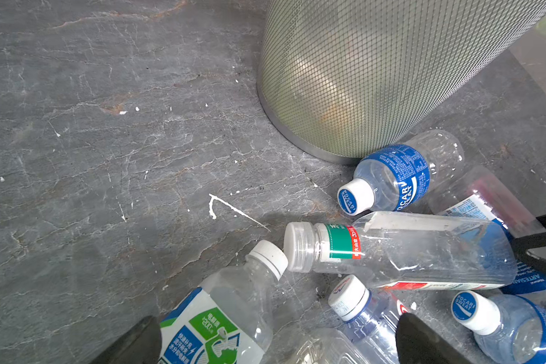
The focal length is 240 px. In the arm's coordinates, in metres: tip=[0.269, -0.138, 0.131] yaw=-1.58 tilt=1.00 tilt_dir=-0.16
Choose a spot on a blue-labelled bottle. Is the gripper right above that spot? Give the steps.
Blue-labelled bottle: at (410, 167)
Where the gripper would land: (254, 336)
Gap right in the picture ≈ 0.148 m
Gap up in the picture ≈ 0.135 m
Picture right, in the arm's axes = (cos(yaw), sin(yaw)) = (cos(-1.58), sin(-1.58)) = (-0.009, -1.000)
Picture up, in the arm's axes = (-sin(yaw), cos(yaw)) = (1.000, -0.009)
Move = gap right × picture right + gap up × picture up = 0.148 × (-0.009, -1.000) + 0.135 × (1.000, -0.009) = (0.134, -0.149) m
Target = tip + move = (0.269, -0.138) + (0.134, -0.149) = (0.403, -0.287) m
Length of the move = √(0.134² + (-0.149)²) = 0.200 m
Lined up (within 0.02 m)? 0.200 ≥ 0.02, so no
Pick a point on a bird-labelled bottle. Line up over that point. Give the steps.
Bird-labelled bottle: at (216, 329)
Where the gripper would land: (254, 336)
Gap right in the picture ≈ -0.023 m
Gap up in the picture ≈ 0.003 m
Picture right, in the arm's axes = (cos(yaw), sin(yaw)) = (cos(-1.58), sin(-1.58)) = (-0.009, -1.000)
Picture up, in the arm's axes = (-sin(yaw), cos(yaw)) = (1.000, -0.009)
Move = gap right × picture right + gap up × picture up = -0.023 × (-0.009, -1.000) + 0.003 × (1.000, -0.009) = (0.003, 0.023) m
Target = tip + move = (0.269, -0.138) + (0.003, 0.023) = (0.272, -0.115) m
Length of the move = √(0.003² + 0.023²) = 0.023 m
Already lined up (within 0.02 m)? 0.023 ≥ 0.02, so no
